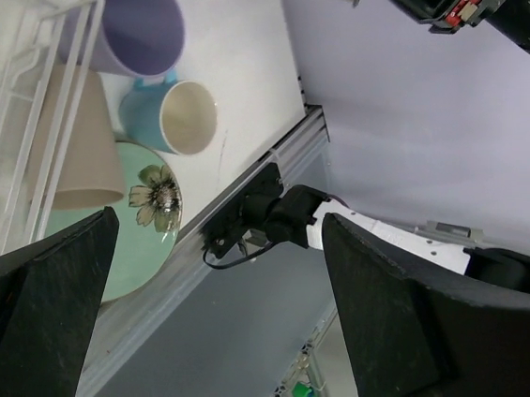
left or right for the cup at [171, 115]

Left.

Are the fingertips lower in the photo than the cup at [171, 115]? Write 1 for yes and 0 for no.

1.

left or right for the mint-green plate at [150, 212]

Left.

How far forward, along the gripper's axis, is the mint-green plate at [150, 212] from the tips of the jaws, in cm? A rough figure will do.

19cm.

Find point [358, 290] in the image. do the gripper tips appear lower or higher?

Higher.

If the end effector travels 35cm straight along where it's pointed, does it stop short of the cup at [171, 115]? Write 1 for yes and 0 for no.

0

